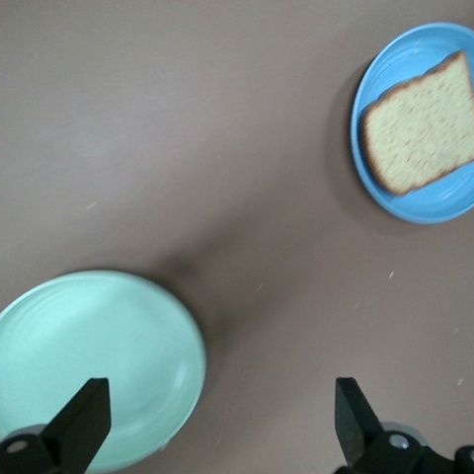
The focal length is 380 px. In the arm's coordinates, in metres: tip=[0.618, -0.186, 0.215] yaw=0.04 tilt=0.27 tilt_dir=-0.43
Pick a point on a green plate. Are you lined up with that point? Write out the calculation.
Green plate: at (76, 337)
Where the gripper would land: (183, 259)
Gap right in the image ≈ -0.105 m
Gap up in the image ≈ -0.065 m
Image right, in the arm's axes = (cos(yaw), sin(yaw)) = (cos(0.04), sin(0.04)) = (0.999, 0.040)
Image up, in the arm's axes = (-sin(yaw), cos(yaw)) = (-0.040, 0.999)
Move = gap right × image right + gap up × image up = -0.105 × (0.999, 0.040) + (-0.065) × (-0.040, 0.999) = (-0.102, -0.069) m
Target = tip + move = (0.618, -0.186) + (-0.102, -0.069) = (0.516, -0.255) m
Distance to move = √((-0.102)² + (-0.069)²) = 0.123 m
Lined up (within 0.02 m)? 0.123 ≥ 0.02, so no
